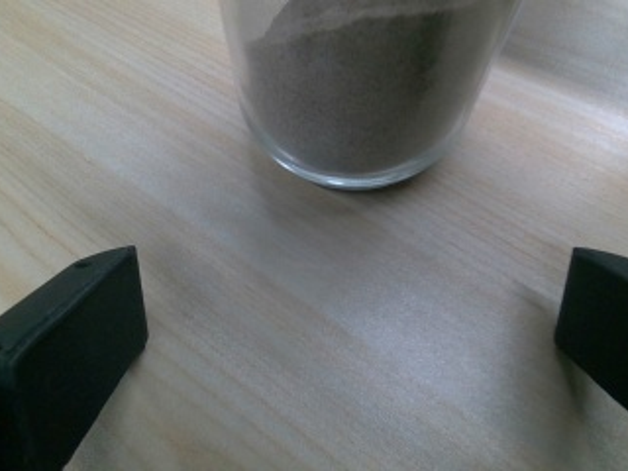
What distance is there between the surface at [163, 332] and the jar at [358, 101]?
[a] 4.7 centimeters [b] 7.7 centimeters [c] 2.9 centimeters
a
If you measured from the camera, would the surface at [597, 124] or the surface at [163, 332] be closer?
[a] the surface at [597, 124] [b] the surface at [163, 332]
b
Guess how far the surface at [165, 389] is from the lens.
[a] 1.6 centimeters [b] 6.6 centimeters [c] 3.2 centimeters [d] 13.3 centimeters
b
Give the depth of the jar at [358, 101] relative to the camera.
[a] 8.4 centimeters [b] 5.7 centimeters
b
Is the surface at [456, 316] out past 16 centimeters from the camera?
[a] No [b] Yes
a
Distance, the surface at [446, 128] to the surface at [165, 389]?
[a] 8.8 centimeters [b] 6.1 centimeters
b
